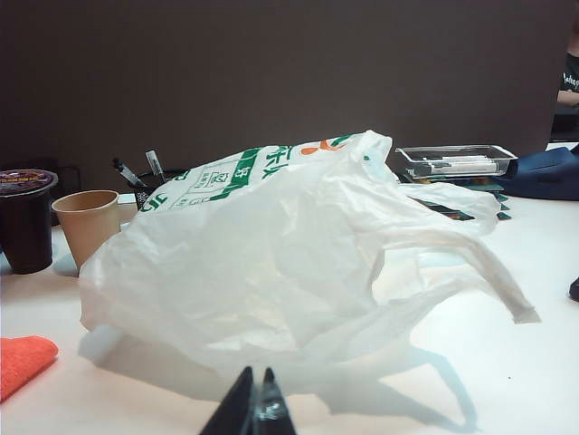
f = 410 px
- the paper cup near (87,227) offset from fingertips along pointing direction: 13.5 inches
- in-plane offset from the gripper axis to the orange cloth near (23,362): left: 8.7 inches, down: 7.5 inches
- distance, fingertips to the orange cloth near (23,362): 13.4 inches
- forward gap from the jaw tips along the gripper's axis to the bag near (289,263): 7.6 inches
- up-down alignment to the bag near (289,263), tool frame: down: 4.0 inches
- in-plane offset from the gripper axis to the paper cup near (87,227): left: 9.3 inches, down: 6.3 inches
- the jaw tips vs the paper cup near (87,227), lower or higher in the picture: lower
